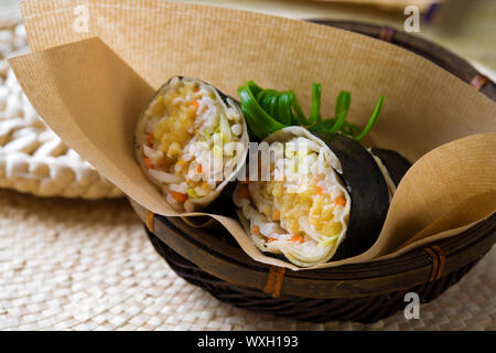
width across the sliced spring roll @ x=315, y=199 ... 5.6 cm
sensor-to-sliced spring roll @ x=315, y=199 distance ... 31.6 cm
